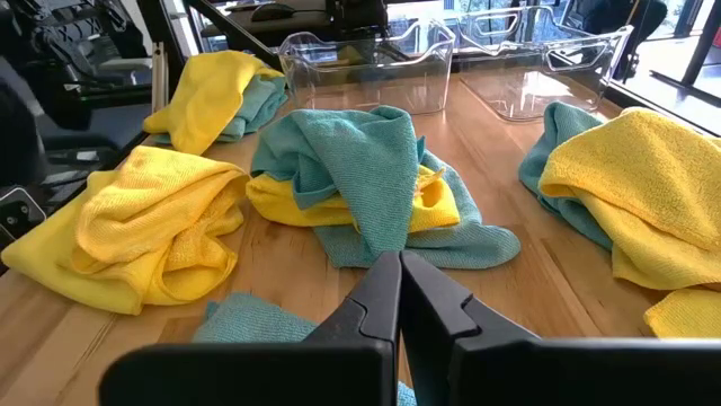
Is the right half of the image free of the part of the teal towel at pixel (567, 120)?
Answer: no
If the robot kept only the right half of the image, would the part of the teal towel at pixel (567, 120) still be visible?
Answer: yes
